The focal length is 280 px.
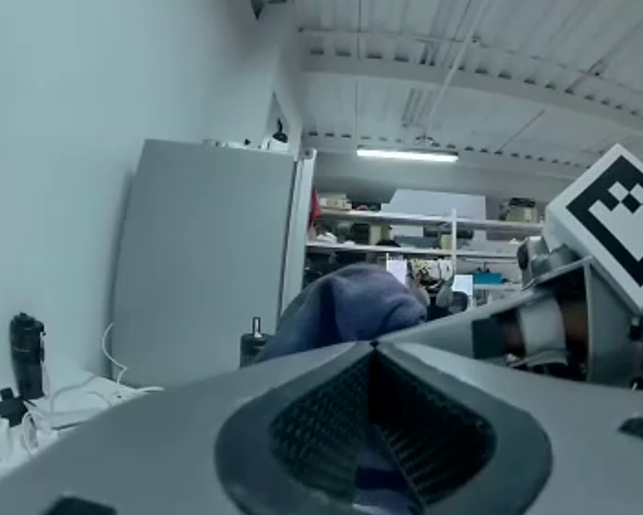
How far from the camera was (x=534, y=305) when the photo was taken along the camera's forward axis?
112 mm

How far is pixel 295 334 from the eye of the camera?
169 millimetres

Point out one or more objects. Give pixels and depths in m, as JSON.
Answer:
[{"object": "cloth", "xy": [348, 301], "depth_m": 0.165}]

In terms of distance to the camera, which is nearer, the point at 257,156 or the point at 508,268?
the point at 257,156

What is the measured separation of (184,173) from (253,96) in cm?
92.5

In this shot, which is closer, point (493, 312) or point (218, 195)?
point (493, 312)

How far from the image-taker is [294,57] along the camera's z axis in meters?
1.723

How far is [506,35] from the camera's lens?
1.328 meters

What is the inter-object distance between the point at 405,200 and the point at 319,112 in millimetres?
1826

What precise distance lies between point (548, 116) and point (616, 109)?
766 mm

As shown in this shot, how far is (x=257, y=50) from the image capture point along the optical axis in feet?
4.700

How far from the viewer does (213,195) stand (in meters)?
0.787

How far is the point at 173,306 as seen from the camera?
30.36 inches

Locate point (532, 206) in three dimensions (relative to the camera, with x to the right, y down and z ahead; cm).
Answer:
(289.7, -62.8, 309.7)

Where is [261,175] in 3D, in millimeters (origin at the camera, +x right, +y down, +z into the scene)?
(-184, -240, 797)

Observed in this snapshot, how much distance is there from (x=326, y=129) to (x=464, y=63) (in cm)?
195.8

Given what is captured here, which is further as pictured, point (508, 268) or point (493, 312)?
point (508, 268)

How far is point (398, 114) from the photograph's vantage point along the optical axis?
2.738m
